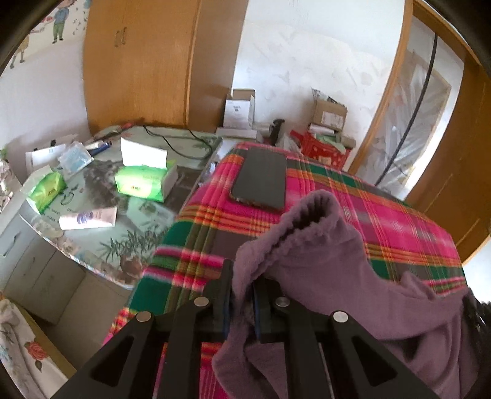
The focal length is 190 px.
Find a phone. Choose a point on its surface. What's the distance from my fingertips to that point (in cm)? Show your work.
Where the fingertips would meet: pixel (243, 264), depth ≈ 13.1 cm
Phone: pixel (261, 178), depth ≈ 28.4 cm
Forward = object depth - fingertip depth = 28.4 - 13.1 = 15.3 cm
Right of the fingertips ≈ 2.7 cm
Down from the fingertips ≈ -9.1 cm
Straight-line distance = √(forward² + right² + down²) = √(15.3² + 2.7² + (-9.1)²) = 18.0 cm
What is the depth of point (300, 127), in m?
1.115
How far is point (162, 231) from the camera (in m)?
0.346
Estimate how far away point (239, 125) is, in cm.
107.5
